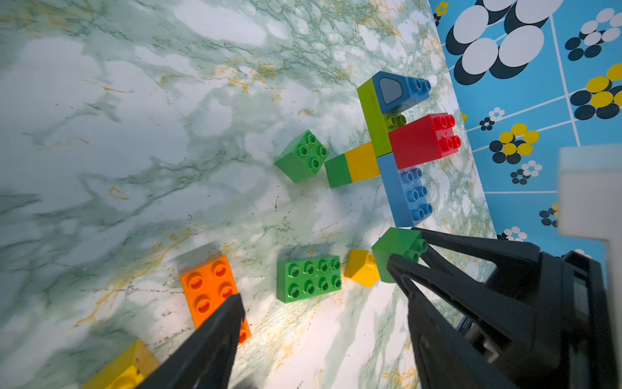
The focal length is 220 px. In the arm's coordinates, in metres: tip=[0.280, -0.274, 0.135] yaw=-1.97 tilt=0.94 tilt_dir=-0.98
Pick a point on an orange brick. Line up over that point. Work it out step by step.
Orange brick: at (209, 286)
Going straight down, the gripper lands at: (237, 277)
Offset right in the image ≈ -0.026 m
Offset up in the image ≈ -0.001 m
Image right, in the arm's axes = (cos(yaw), sin(yaw)) = (cos(-1.97), sin(-1.97)) = (-0.389, -0.921)
Image up, in the arm's axes = (-sin(yaw), cos(yaw)) = (0.921, -0.389)
Move = offset right * image right + offset up * image up = -0.026 * (-0.389, -0.921) + (-0.001) * (0.921, -0.389) = (0.009, 0.024) m
New position = tip + move = (0.280, -0.274) + (0.009, 0.024) = (0.289, -0.250) m
Length of the move = sqrt(0.009^2 + 0.024^2) = 0.026 m
Already lined up (within 0.02 m)? 0.026 >= 0.02, so no
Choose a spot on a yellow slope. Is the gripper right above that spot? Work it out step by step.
Yellow slope: at (362, 268)
Going straight down, the gripper lands at: (237, 277)
Offset right in the image ≈ 0.125 m
Offset up in the image ≈ 0.003 m
Image right, in the arm's axes = (cos(yaw), sin(yaw)) = (cos(-1.97), sin(-1.97)) = (-0.389, -0.921)
Image up, in the arm's axes = (-sin(yaw), cos(yaw)) = (0.921, -0.389)
Move = offset right * image right + offset up * image up = 0.125 * (-0.389, -0.921) + 0.003 * (0.921, -0.389) = (-0.046, -0.116) m
New position = tip + move = (0.280, -0.274) + (-0.046, -0.116) = (0.234, -0.390) m
Length of the move = sqrt((-0.046)^2 + (-0.116)^2) = 0.125 m
Lined up (within 0.02 m)? 0.125 >= 0.02, so no
